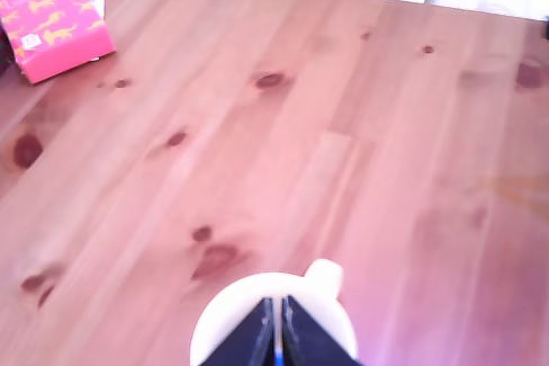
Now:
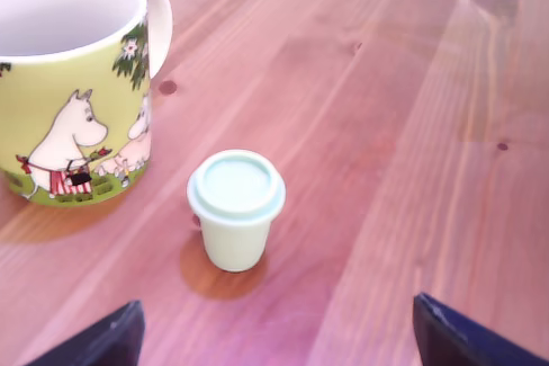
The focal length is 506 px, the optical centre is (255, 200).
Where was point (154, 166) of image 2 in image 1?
out of view
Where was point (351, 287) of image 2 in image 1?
out of view
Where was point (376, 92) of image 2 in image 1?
[511, 277]
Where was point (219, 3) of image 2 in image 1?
[346, 176]
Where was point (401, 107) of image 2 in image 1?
[537, 294]
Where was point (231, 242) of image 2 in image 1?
out of view
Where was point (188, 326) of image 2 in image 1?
out of view
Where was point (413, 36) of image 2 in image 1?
[532, 192]
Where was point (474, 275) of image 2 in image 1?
out of view
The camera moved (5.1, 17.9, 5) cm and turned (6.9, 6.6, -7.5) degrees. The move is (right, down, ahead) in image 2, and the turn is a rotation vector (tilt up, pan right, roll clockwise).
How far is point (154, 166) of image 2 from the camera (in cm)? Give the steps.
In image 1: out of view, so can't triangulate
Depth ≈ 25.0 cm
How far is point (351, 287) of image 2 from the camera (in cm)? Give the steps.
In image 1: out of view, so can't triangulate
Depth ≈ 20.9 cm
